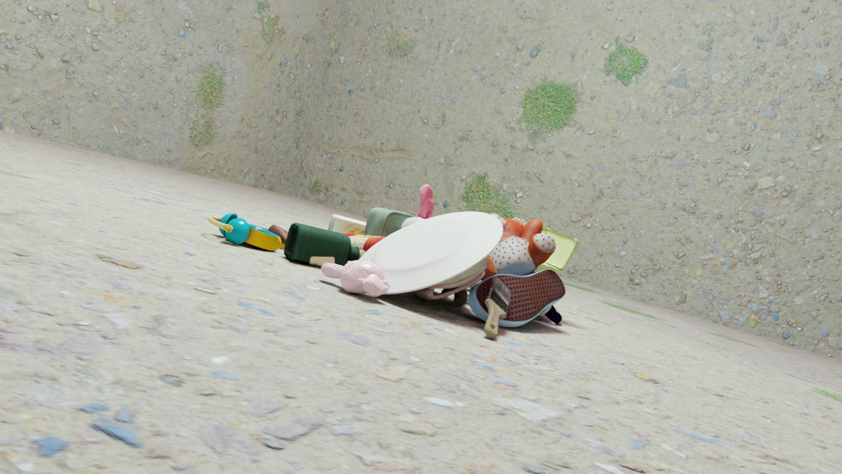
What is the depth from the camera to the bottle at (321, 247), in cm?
101.1
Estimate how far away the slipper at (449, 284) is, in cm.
96.3
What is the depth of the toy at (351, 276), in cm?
84.5
